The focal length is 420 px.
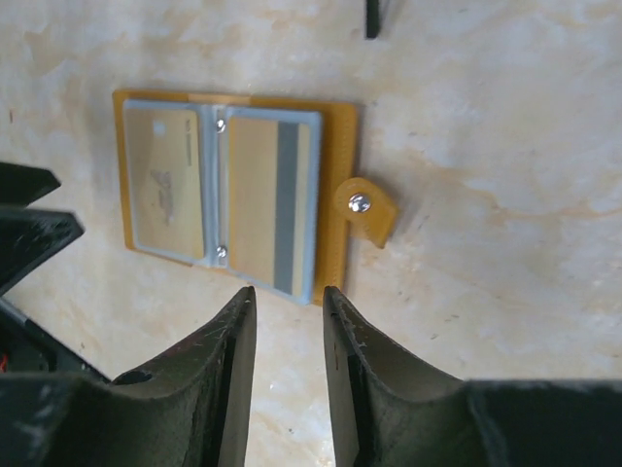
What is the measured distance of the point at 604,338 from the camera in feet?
0.571

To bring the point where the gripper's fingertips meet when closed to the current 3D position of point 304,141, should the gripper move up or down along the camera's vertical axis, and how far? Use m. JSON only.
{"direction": "up", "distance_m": 0.063}

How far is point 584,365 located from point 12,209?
0.252 m

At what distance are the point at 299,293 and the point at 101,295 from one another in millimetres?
194

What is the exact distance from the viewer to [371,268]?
8.39 inches

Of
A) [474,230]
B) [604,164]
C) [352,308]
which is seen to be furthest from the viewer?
[474,230]

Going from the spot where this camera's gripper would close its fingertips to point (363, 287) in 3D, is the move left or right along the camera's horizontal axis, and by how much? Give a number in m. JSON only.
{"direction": "right", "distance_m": 0.035}

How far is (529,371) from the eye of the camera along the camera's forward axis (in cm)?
19.2

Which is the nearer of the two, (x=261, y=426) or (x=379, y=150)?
(x=379, y=150)

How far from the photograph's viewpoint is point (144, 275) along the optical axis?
0.294 metres

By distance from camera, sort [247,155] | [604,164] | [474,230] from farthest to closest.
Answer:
[247,155] → [474,230] → [604,164]

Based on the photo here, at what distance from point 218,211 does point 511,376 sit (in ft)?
0.559

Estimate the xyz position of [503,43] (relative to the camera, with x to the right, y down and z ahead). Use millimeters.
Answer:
(74, -73, 163)

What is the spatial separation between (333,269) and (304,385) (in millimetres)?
86

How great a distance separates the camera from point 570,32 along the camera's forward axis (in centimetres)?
15.3

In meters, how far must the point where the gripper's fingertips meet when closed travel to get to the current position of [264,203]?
0.078

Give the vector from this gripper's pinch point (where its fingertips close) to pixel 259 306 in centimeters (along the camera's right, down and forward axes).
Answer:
(-2.4, 2.3, 10.5)

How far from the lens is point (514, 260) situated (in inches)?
7.17

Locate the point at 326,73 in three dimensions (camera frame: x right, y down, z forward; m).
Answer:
(0.007, -0.075, 0.197)

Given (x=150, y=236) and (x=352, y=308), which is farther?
(x=150, y=236)

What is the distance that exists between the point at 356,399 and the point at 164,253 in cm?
21.8

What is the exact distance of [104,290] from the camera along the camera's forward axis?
32.0 cm

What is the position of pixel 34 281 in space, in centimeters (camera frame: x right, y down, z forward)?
(-24.6, 4.3, 36.4)

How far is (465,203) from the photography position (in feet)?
0.606

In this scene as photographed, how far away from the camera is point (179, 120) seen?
23.2cm

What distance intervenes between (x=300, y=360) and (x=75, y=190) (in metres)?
0.206
